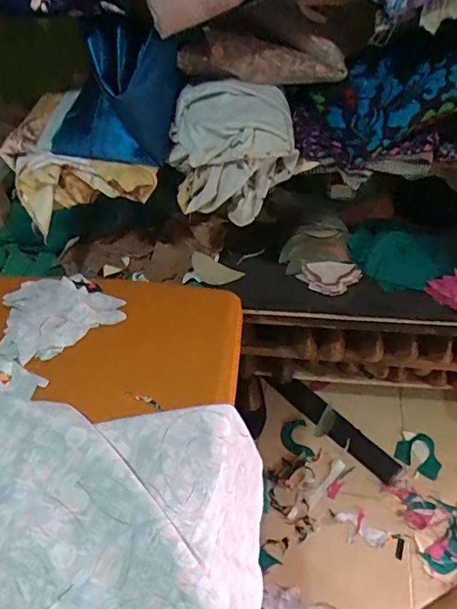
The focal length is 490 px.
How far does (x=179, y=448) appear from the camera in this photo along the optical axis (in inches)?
23.81

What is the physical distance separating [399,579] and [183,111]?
1128 mm

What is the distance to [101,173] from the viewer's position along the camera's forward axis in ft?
2.52

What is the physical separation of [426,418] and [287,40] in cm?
110.2

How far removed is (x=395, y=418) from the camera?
1414 millimetres

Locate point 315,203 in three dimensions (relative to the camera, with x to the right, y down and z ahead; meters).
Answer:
(0.200, -0.233, 1.118)

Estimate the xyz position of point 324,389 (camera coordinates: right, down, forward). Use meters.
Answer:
(0.290, 0.254, 1.461)

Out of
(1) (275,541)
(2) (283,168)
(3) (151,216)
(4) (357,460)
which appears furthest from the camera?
(4) (357,460)

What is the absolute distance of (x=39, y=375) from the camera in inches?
28.13

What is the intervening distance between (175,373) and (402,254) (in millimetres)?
521

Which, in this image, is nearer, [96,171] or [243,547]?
[243,547]

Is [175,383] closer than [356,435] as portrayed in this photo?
Yes

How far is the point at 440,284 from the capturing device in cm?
87.4

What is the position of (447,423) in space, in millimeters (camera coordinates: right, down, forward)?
(636, 346, 1408)

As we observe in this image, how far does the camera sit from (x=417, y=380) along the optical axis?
1.23 meters

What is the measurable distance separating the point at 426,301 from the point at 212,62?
1.792 feet

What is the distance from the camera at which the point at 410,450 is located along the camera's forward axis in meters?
1.35

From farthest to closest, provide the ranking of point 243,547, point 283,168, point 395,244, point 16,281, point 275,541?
point 275,541 > point 395,244 > point 16,281 > point 283,168 > point 243,547

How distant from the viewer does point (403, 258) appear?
3.177 ft

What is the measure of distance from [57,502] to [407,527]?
97.9cm

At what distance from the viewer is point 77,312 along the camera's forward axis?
779mm

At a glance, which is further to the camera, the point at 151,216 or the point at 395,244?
the point at 151,216

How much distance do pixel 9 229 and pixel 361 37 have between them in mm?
839
